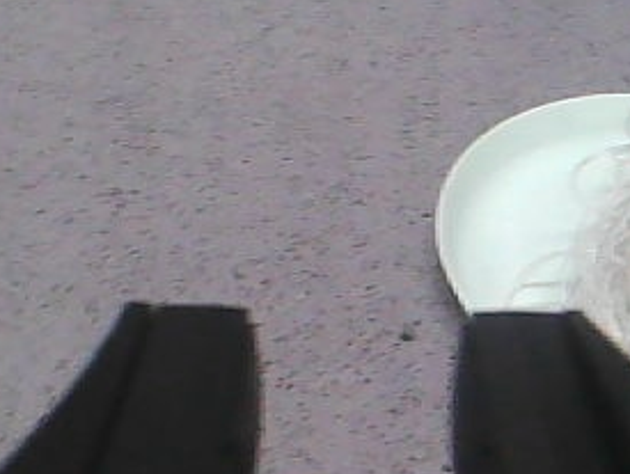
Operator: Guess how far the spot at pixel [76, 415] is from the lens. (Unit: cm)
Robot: Around 9.4 centimetres.
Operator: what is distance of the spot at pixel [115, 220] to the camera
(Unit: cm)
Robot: Around 44.4 centimetres.
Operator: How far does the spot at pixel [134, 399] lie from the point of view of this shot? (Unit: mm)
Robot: Around 98 millimetres.
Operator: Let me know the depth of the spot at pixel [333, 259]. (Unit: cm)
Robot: Around 42.7 centimetres.
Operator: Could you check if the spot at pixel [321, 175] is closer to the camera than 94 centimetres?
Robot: Yes.
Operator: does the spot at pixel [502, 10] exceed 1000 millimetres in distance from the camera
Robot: No.
